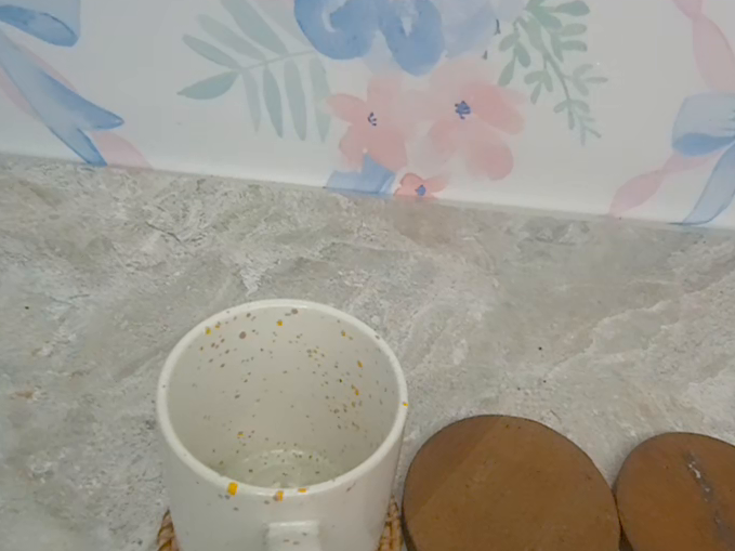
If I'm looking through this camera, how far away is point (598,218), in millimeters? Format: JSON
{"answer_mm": 561}
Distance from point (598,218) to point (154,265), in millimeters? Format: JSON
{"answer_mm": 327}
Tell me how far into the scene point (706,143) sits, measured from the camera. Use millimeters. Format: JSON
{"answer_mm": 552}
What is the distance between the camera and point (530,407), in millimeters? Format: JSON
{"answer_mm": 406}
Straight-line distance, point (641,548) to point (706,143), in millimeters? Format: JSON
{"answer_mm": 342}
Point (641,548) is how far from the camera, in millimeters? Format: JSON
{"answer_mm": 331}
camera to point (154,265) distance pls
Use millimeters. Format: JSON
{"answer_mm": 467}
